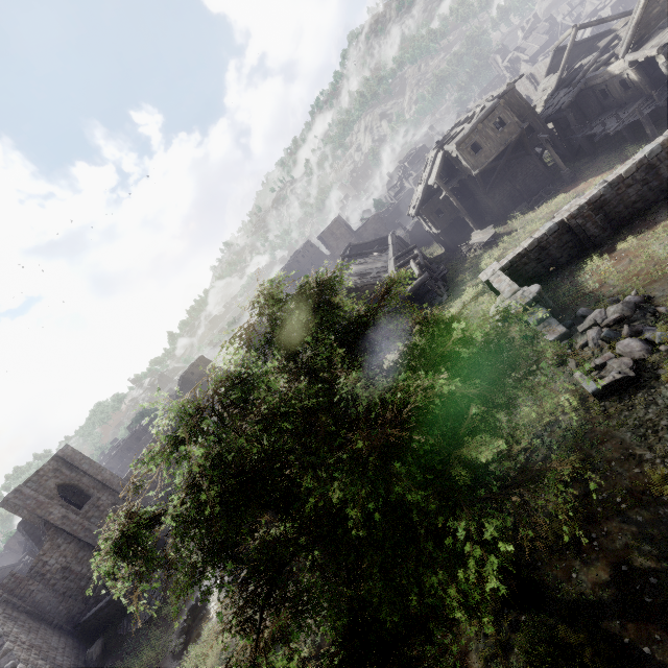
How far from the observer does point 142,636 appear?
2048 centimetres

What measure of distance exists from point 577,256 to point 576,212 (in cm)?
249

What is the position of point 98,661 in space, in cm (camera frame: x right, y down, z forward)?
(-1439, 2001, 2042)

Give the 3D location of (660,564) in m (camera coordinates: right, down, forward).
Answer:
(6.82, 4.82, 6.99)

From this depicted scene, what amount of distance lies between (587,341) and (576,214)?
861 cm

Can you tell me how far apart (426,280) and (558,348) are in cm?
2177

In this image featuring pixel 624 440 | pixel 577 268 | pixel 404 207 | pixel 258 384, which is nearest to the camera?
pixel 258 384

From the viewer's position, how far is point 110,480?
31312mm

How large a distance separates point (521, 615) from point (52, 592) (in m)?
31.2

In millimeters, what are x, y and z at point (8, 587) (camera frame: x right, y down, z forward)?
(-21842, 17003, 22438)

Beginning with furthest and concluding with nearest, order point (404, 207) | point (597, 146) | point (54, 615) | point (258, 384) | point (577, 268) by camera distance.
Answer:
point (404, 207)
point (597, 146)
point (54, 615)
point (577, 268)
point (258, 384)

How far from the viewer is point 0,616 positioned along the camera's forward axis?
2002cm

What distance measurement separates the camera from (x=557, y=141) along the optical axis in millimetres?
29812

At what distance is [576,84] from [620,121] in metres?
6.22

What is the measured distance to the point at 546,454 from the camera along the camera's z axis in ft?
35.9

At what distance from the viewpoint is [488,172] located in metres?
30.9

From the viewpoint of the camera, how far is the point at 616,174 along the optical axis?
1689 cm

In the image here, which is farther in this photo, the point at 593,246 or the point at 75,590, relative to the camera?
the point at 75,590

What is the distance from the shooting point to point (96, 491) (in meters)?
30.2

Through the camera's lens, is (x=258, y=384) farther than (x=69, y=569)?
No

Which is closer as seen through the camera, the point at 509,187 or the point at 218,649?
the point at 218,649

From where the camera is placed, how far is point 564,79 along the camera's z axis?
32875 millimetres

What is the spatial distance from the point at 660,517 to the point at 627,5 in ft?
252
